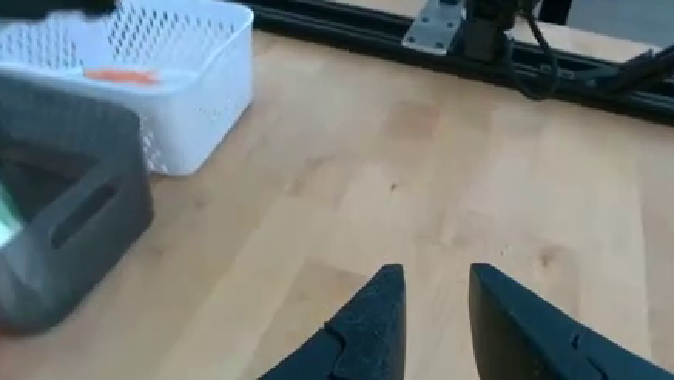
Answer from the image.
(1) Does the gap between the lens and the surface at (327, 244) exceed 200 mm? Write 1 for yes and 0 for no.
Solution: 1
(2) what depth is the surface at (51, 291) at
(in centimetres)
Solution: The depth is 30.2 cm.
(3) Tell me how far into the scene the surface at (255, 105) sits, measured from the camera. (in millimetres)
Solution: 486 mm from the camera.
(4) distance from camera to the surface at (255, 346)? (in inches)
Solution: Maybe 12.1 in.
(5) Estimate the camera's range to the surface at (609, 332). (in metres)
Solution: Close to 0.309 m.
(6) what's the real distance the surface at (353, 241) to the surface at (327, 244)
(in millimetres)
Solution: I'd say 19 mm.
